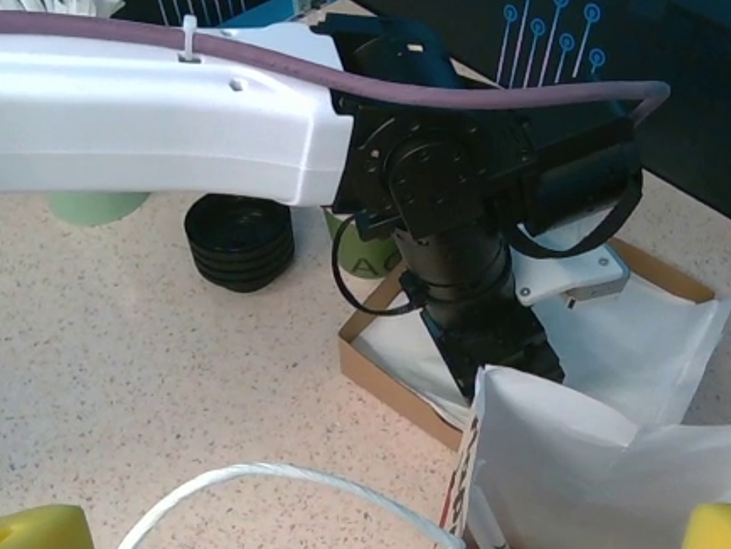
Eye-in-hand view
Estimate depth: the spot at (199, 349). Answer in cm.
Measured from the camera, the spot at (199, 349) is 54.9 centimeters away.
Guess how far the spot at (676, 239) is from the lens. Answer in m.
From where the picture was taken, the spot at (676, 239) is about 0.611 meters away.
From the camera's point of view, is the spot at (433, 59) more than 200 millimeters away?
Yes
